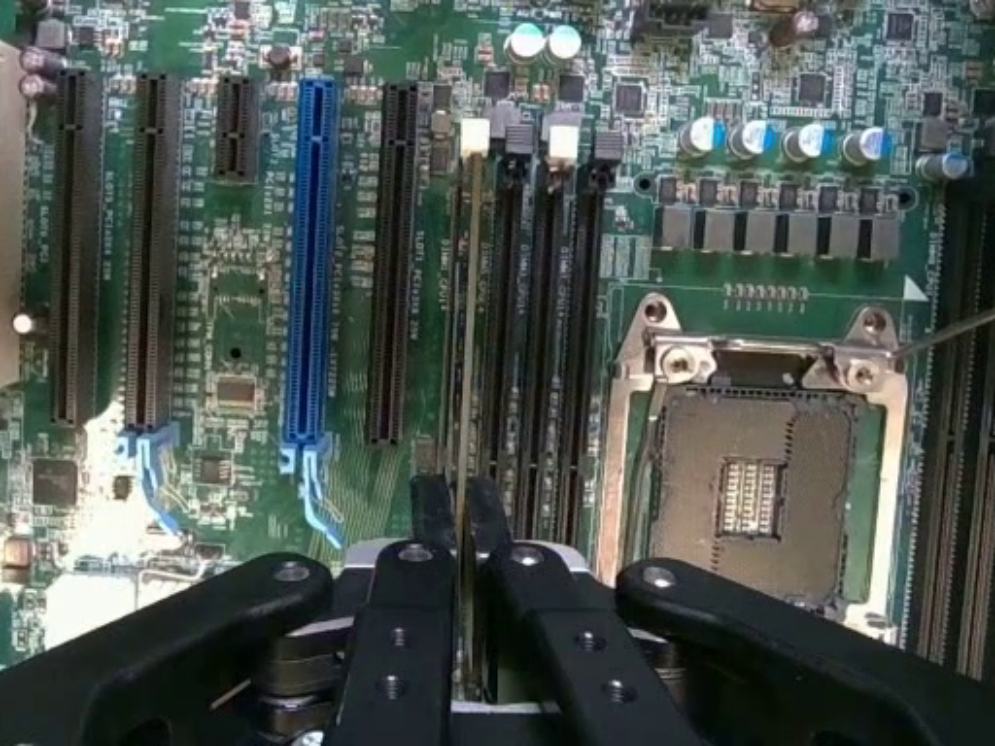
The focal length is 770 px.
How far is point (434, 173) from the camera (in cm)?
19.3
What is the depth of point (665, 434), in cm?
19.4
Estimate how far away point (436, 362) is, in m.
0.195
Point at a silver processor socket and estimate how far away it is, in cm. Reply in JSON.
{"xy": [751, 474], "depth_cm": 19.5}
